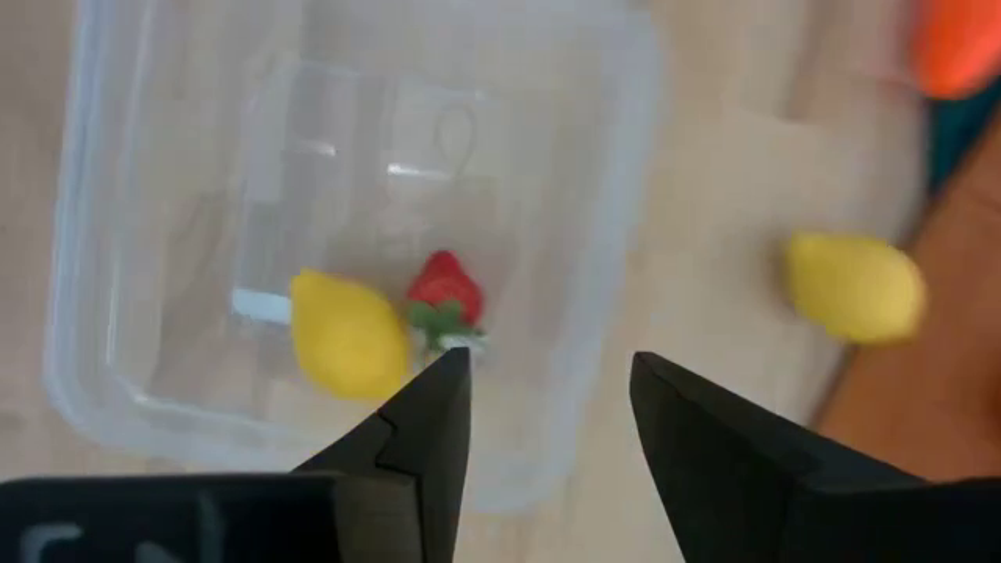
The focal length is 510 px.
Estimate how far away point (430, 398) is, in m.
0.08
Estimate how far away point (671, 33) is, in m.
0.22
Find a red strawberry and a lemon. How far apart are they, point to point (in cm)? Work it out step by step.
Red strawberry: at (443, 283), depth ≈ 19.6 cm
Lemon: at (856, 283), depth ≈ 20.0 cm
Difference in the image plane ≈ 16.3 cm
Depth difference = 20.0 - 19.6 = 0.4 cm
Straight-line distance = sqrt(difference in the image plane^2 + depth difference^2) = sqrt(16.3^2 + 0.4^2) = 16.3 cm
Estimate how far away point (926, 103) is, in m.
0.23
